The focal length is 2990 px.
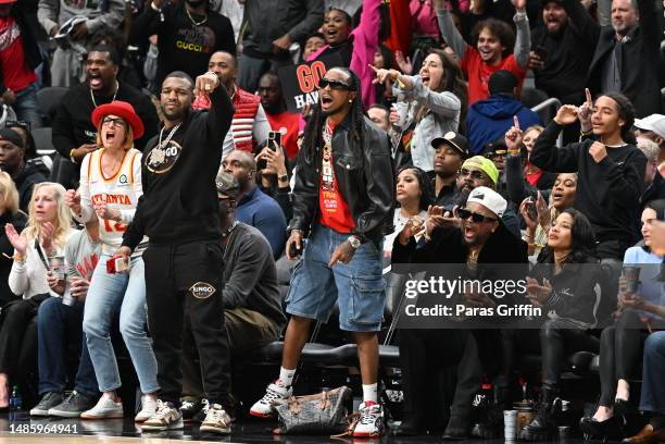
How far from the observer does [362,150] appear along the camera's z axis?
18266 millimetres

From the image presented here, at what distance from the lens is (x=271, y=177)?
973 inches

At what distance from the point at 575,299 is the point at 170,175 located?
2.62 meters

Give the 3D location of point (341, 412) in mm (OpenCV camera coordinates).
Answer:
(57, 1182, 18547)

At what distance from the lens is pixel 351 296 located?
1812 centimetres

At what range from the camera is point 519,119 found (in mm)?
24156

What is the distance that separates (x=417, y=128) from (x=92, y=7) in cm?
745

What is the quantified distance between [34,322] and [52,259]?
789 mm

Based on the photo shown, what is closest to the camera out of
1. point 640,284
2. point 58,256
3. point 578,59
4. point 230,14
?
point 640,284

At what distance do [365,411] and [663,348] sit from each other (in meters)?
2.01

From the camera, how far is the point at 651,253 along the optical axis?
17891 mm

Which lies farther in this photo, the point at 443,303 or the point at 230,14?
the point at 230,14

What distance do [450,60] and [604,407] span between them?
7.16 meters

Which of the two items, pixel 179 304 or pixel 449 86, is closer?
pixel 179 304

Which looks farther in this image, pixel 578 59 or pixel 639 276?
pixel 578 59

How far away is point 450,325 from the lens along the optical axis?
18.3m

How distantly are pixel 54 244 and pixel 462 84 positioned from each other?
4102 mm

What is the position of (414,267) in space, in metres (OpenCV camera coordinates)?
(0.52, 0.28, 18.87)

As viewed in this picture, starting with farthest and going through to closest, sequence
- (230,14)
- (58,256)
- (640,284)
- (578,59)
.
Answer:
(230,14), (578,59), (58,256), (640,284)

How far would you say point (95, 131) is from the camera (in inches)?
999

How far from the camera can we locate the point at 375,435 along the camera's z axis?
17.9 m

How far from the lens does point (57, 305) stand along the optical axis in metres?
21.0

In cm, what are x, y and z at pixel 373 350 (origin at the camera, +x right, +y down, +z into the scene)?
(25, 78, 1811)
